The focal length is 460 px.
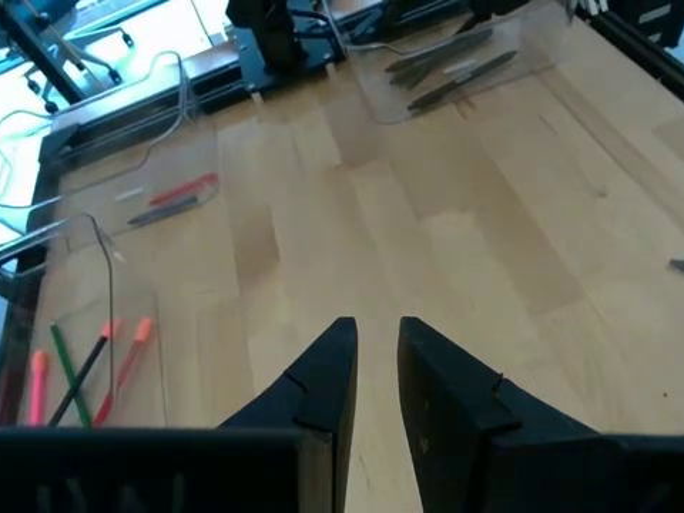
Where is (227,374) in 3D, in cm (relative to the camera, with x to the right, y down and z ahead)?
(-10.2, 10.5, 40.7)

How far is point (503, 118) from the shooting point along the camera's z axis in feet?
1.632

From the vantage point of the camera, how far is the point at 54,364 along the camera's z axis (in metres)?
0.461

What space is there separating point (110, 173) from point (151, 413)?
367mm

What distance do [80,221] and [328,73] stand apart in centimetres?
37.7

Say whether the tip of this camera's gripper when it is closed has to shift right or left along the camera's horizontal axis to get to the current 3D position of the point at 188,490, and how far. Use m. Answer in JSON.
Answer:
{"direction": "left", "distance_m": 0.021}

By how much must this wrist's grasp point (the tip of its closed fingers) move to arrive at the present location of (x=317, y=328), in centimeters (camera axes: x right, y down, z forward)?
(-3.1, 4.4, 30.2)

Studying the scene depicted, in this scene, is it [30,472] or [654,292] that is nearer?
[30,472]

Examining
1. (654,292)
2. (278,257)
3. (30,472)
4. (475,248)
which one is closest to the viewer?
(30,472)

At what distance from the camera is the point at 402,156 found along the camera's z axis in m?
0.503

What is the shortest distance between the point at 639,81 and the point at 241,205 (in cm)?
44.2

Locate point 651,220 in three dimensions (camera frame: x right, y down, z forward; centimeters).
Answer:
(26.0, -3.0, 38.8)

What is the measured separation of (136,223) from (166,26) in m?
2.757

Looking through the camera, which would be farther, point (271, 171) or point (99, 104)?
point (99, 104)

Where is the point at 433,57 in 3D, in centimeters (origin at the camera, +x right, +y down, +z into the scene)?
(11.5, -25.0, 58.2)

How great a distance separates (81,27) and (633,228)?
329.7 centimetres

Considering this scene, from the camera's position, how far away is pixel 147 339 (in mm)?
451

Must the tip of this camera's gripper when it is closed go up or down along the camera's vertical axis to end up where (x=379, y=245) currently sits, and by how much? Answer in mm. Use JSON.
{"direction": "up", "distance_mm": 30}

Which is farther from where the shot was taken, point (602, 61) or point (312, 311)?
point (602, 61)

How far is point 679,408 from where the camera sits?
0.308 metres

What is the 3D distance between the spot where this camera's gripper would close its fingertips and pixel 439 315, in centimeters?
29.0

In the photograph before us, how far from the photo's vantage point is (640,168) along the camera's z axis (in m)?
0.420

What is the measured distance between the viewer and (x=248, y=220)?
50.8 cm

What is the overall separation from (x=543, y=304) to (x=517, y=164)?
0.156m

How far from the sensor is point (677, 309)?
0.343 meters

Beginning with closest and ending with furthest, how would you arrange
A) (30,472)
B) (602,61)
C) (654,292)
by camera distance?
(30,472) → (654,292) → (602,61)

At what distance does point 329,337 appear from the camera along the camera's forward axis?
0.304 ft
